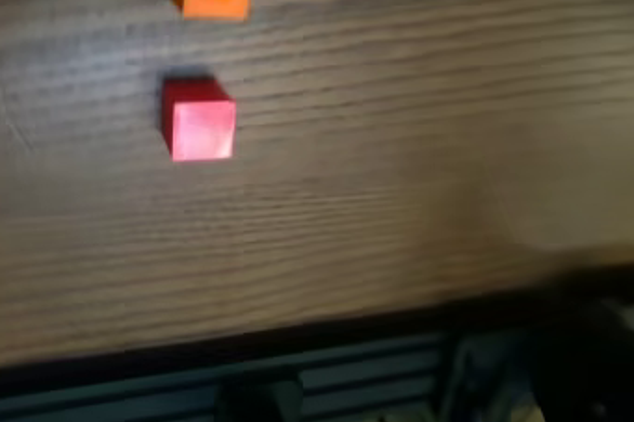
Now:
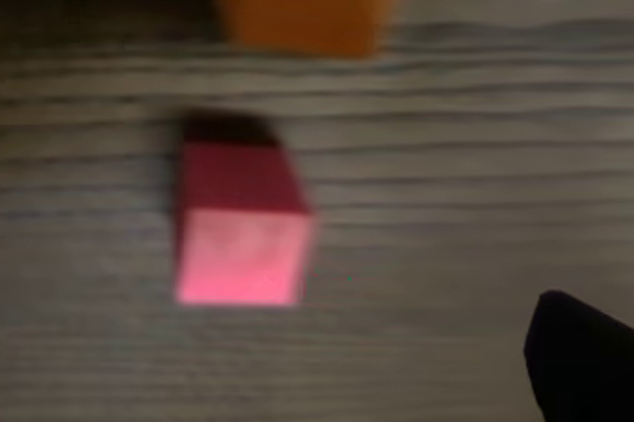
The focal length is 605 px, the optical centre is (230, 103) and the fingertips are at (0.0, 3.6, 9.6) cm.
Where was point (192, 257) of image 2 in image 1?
[180, 139]
